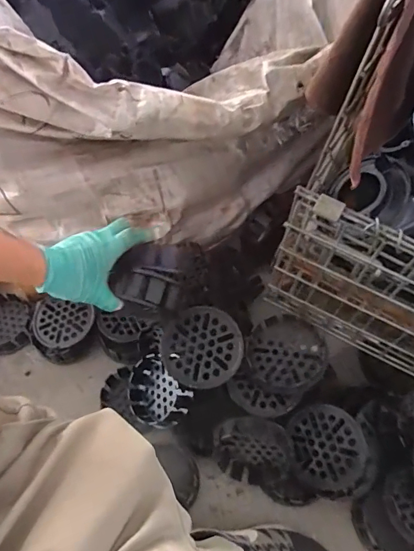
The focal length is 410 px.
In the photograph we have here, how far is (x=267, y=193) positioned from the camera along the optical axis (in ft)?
2.79

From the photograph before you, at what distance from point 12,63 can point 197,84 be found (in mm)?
357

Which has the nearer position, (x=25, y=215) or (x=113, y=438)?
(x=113, y=438)

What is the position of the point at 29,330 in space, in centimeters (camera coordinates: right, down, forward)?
(-37.8, 12.2, 83.5)

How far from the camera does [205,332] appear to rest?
680mm

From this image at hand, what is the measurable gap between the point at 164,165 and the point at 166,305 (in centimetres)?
25.5

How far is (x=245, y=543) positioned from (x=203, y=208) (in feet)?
1.86

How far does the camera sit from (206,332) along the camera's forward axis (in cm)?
68.0

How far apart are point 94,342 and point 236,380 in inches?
12.04

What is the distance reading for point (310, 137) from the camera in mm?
853

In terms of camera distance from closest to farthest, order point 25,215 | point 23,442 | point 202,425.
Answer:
point 23,442
point 25,215
point 202,425

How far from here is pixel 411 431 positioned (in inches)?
28.25

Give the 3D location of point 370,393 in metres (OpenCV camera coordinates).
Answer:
(0.299, 0.224, 0.757)

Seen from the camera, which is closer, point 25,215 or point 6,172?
point 6,172

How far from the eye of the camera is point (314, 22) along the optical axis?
0.75m

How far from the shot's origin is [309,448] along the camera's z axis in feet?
2.25

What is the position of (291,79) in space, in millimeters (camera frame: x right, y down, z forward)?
(124, -292, 655)

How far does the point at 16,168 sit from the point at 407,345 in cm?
67.0

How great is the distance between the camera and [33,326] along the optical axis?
834mm

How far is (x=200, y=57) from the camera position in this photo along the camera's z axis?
1110mm

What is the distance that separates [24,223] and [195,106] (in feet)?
1.17

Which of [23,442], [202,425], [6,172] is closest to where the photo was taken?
[23,442]
